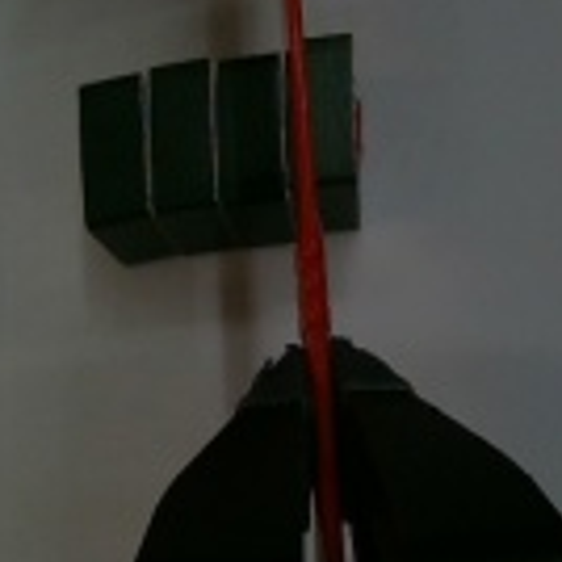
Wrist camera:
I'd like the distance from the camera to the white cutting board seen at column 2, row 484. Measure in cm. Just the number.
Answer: 22.2
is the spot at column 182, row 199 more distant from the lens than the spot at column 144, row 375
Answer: no
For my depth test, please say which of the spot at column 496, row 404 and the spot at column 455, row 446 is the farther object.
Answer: spot at column 496, row 404
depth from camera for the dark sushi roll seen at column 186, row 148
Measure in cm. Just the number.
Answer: 19.4
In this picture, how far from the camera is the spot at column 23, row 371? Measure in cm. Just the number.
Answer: 22.8
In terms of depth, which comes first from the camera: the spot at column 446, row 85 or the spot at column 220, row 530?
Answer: spot at column 220, row 530
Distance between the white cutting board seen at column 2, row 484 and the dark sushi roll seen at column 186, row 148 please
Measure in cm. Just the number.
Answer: 10.9
